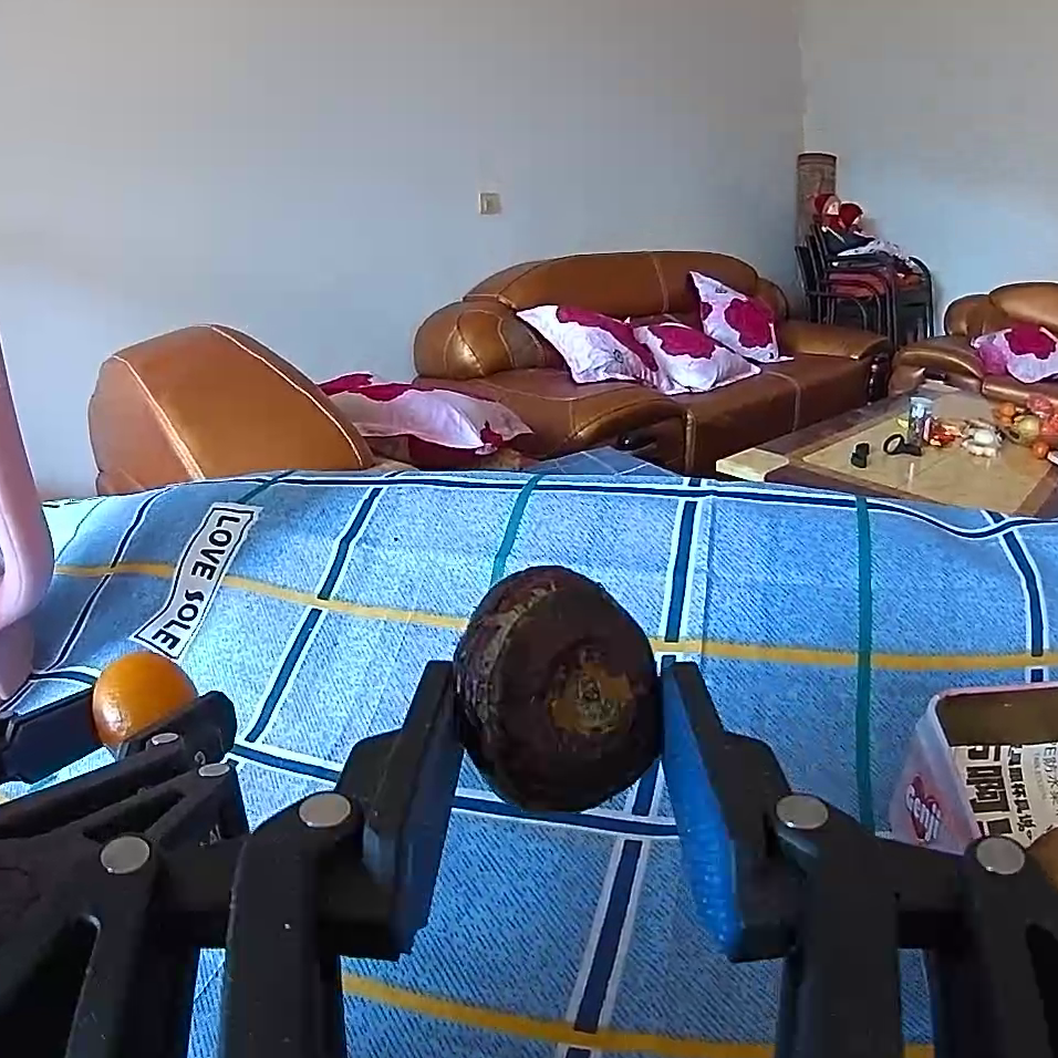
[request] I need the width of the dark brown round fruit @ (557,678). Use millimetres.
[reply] 34 mm
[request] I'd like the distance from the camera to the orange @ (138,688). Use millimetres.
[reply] 160 mm
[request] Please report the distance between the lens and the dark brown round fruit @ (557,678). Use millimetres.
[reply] 106 mm
